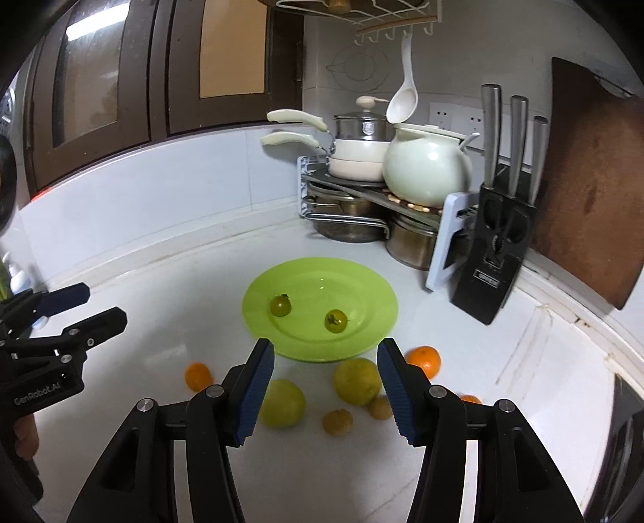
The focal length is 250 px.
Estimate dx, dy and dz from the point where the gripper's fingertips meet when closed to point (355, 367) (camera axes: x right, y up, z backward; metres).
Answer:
(0.027, -0.051, -0.097)

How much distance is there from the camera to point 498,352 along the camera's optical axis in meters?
0.281

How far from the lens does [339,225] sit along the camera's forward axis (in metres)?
0.513

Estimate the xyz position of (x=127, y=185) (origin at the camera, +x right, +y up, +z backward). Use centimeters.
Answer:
(-40.8, 18.7, -36.2)

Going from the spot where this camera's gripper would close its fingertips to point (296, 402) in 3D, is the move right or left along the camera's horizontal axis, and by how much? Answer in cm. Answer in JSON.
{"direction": "left", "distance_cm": 2.8}

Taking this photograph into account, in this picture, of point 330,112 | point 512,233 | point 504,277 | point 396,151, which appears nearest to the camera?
point 512,233

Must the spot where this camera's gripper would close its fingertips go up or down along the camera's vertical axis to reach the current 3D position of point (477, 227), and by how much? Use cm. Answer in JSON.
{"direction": "up", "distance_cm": 10.6}

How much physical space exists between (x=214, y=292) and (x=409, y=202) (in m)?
0.355

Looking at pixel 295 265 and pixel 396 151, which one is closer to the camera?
pixel 396 151

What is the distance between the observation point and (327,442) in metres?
0.200

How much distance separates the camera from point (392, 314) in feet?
1.064

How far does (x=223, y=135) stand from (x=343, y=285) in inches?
15.99

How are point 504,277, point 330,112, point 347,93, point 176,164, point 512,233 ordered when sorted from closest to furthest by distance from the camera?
point 512,233 → point 504,277 → point 176,164 → point 347,93 → point 330,112

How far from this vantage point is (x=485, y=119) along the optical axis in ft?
0.643

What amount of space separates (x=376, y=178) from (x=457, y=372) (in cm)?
37.4

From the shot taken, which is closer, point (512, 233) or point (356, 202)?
point (512, 233)

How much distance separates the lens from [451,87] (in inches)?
14.42

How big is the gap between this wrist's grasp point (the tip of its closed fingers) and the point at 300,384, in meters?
0.156

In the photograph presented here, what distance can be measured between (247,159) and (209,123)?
140 mm

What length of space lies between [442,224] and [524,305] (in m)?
0.254

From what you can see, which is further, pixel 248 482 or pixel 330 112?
pixel 330 112

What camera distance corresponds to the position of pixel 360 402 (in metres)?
0.216

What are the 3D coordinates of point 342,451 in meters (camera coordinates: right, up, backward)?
(0.016, -0.165, -0.192)

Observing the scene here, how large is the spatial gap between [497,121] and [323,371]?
353mm

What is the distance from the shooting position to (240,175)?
0.514 meters

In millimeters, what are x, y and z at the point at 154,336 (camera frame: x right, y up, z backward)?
(-253, -88, -296)

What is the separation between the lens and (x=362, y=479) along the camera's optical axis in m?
0.167
